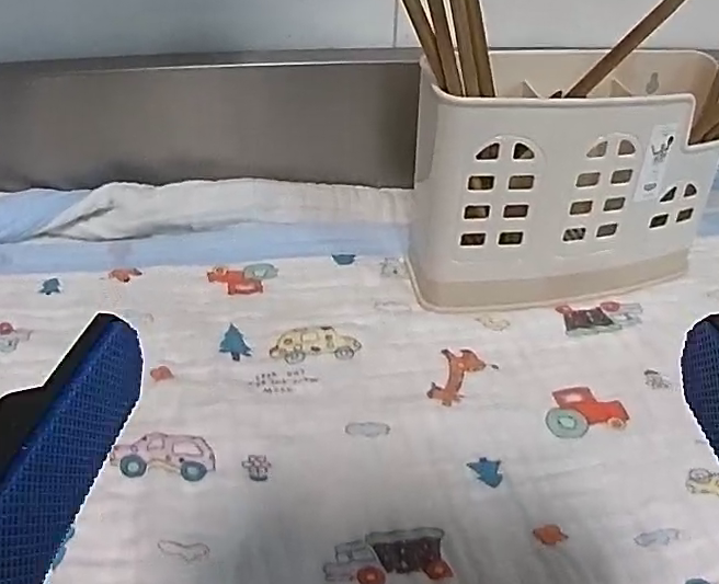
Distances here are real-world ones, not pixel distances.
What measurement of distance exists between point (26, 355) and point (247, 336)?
0.133 metres

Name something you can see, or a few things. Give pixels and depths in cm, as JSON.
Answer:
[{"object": "printed cloth", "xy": [403, 472], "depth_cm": 32.1}, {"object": "cream plastic utensil holder", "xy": [563, 175], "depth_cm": 35.5}]

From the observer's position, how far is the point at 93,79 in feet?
1.366

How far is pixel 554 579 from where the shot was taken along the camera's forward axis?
273 millimetres

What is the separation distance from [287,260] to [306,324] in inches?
2.50

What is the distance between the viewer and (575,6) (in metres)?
0.449

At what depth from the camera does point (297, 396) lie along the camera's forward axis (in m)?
0.357

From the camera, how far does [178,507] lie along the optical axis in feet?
0.984

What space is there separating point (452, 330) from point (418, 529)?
13.7 centimetres

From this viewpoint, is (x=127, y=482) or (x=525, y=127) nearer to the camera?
(x=127, y=482)

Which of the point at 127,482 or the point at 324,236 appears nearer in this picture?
the point at 127,482

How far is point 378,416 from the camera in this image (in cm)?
34.8

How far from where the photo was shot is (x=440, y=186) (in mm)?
359

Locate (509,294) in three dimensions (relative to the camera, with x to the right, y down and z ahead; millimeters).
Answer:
(91, 3, 408)

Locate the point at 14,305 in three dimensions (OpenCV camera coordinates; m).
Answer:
(-0.220, 0.019, 0.396)

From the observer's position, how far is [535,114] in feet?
1.070

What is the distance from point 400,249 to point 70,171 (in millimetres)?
244

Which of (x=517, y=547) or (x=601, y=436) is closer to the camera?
(x=517, y=547)
